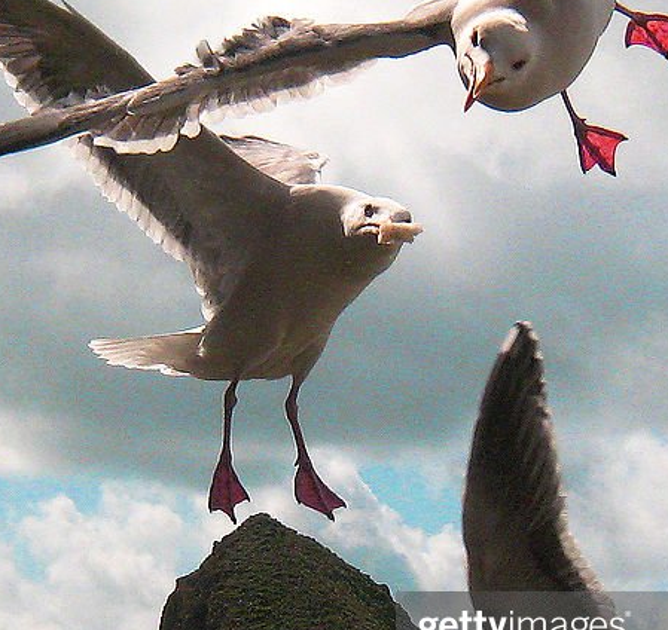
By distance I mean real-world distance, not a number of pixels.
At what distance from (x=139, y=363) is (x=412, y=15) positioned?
2038mm

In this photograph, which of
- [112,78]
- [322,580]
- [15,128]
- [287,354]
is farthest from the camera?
[322,580]

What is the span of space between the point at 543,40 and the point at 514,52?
0.27 m

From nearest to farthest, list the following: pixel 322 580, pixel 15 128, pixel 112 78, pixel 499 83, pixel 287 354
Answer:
1. pixel 499 83
2. pixel 15 128
3. pixel 287 354
4. pixel 112 78
5. pixel 322 580

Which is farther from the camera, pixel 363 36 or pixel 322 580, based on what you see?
pixel 322 580

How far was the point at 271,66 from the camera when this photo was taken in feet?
13.6

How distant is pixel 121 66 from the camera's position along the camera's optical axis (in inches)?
258

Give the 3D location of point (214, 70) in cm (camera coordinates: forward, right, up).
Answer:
(414, -30, 61)

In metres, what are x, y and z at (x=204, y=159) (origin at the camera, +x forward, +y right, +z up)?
(5.57, -0.44, 0.53)

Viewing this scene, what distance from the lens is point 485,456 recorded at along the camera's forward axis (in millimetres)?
3154

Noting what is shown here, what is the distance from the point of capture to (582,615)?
323cm

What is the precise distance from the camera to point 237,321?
4.98 metres

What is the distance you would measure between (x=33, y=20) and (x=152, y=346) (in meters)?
1.45

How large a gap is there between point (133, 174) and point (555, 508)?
3038mm

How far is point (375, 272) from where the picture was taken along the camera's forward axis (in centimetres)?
470

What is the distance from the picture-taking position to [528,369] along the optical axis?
124 inches

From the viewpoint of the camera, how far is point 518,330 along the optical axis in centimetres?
316

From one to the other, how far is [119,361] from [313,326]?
115 centimetres

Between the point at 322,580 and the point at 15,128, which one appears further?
the point at 322,580

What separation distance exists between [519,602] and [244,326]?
6.14 feet

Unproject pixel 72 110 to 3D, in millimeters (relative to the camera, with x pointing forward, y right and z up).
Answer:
(4023, -642, 501)

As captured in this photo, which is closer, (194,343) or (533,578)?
(533,578)

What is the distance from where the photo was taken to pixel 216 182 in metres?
5.56
